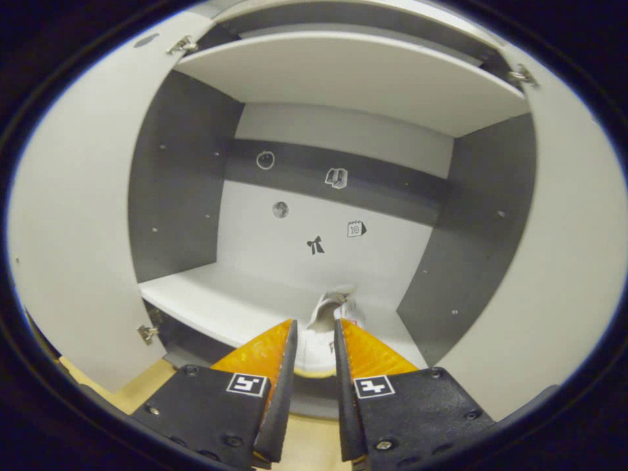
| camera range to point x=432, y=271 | 33.4 cm |
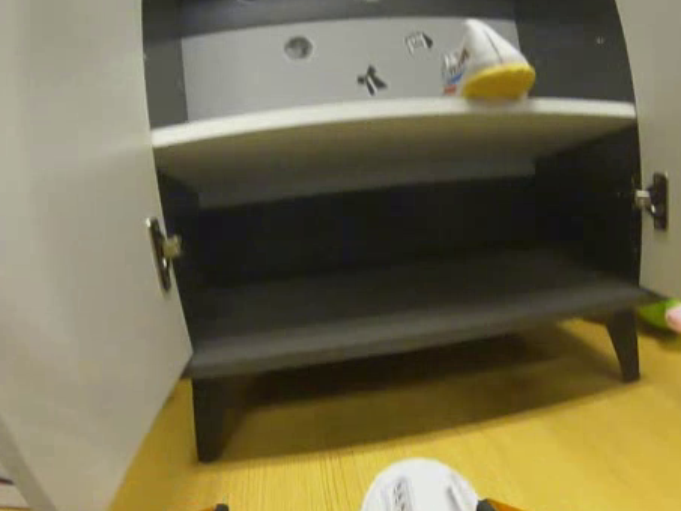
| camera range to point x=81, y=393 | 21.0 cm |
